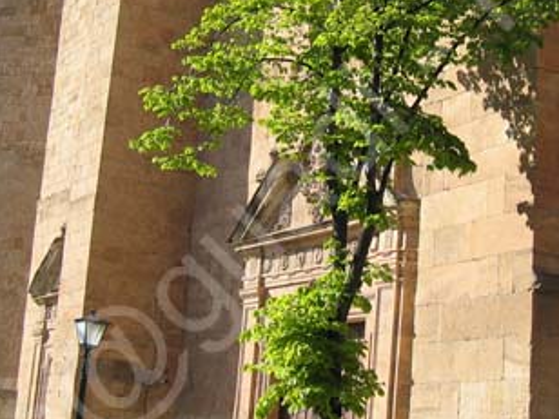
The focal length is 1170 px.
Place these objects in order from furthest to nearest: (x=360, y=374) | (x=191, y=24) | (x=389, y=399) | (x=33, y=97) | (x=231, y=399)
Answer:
1. (x=33, y=97)
2. (x=191, y=24)
3. (x=231, y=399)
4. (x=389, y=399)
5. (x=360, y=374)

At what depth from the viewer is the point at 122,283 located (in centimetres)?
1750

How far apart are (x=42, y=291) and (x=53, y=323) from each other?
2.46ft

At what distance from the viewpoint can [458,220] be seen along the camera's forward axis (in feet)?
31.9

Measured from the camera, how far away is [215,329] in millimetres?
16820

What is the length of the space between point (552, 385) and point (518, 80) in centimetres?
244

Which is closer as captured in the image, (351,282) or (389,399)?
(351,282)

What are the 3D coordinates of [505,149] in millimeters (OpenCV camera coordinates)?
(1817, -481, 9342)

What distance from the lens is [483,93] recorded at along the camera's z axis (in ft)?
31.8

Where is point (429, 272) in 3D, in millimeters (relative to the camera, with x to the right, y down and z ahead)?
(1277, 542, 9971)

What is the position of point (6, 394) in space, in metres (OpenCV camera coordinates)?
(-5.80, 3.93, 25.53)

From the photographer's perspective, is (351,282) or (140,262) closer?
(351,282)

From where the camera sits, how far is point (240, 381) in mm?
15332

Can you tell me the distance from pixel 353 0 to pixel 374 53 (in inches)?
16.3

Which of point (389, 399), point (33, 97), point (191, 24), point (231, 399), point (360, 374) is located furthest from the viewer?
point (33, 97)

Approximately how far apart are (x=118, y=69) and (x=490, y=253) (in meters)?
10.3

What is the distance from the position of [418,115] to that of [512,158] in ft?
3.95

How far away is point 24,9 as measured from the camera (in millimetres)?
27508

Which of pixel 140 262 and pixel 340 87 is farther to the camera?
pixel 140 262

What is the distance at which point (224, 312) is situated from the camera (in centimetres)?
1666

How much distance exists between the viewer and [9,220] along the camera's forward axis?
1047 inches

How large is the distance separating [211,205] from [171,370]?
98.5 inches

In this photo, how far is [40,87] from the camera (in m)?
27.1
